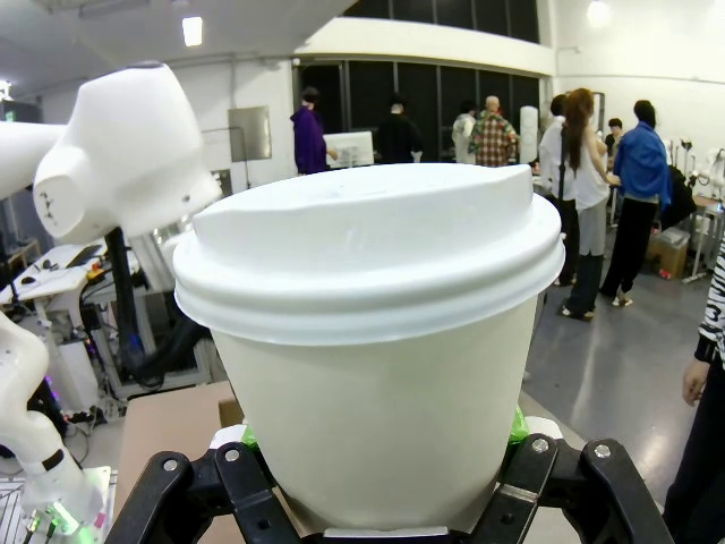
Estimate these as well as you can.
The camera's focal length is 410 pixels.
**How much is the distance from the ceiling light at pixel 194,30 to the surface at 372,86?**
3.42 meters

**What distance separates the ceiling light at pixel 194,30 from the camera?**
3.53 meters

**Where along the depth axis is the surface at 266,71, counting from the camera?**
5.72 meters

